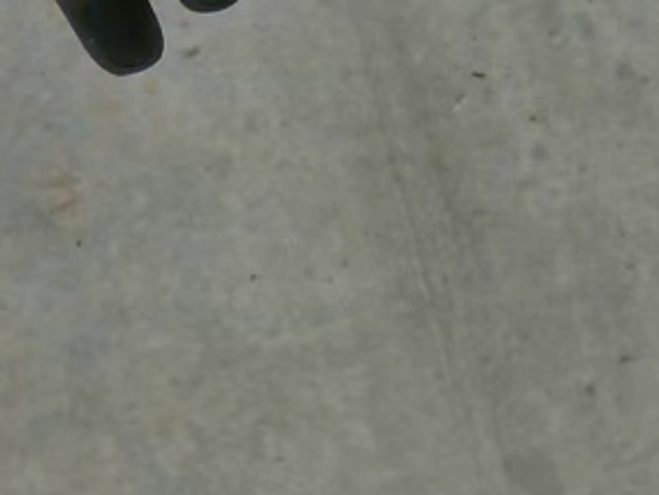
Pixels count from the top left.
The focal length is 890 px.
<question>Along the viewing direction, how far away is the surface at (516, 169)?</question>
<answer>706 mm</answer>
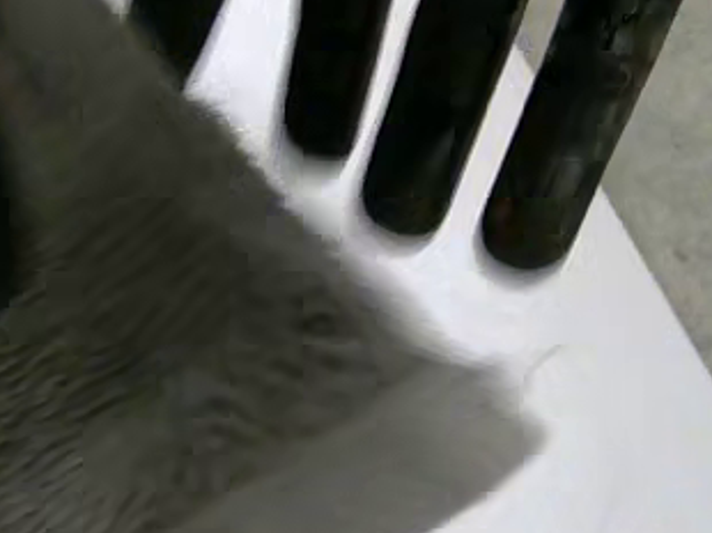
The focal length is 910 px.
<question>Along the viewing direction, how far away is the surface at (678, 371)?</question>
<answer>513 mm</answer>
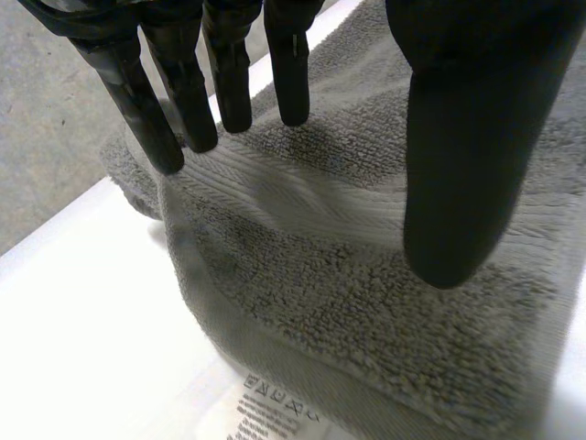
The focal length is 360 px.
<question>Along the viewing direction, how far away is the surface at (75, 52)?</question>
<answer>539 mm</answer>
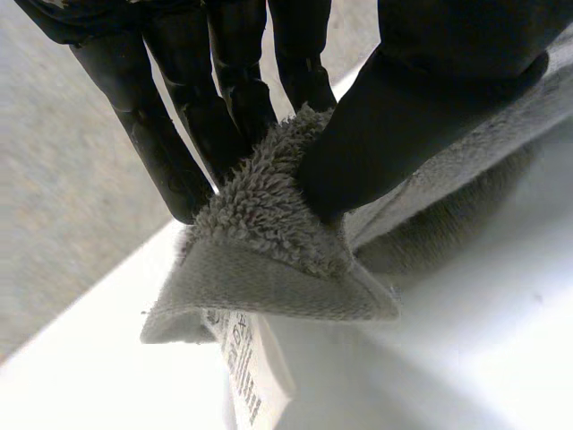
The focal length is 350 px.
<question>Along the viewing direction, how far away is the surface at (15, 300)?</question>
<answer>571 mm</answer>
